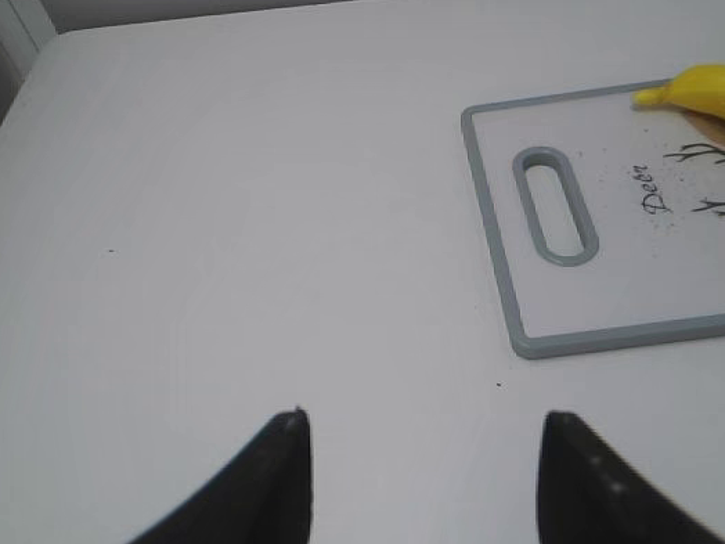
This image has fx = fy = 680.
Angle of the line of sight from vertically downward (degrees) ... 40
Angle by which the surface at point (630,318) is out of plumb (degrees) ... 89
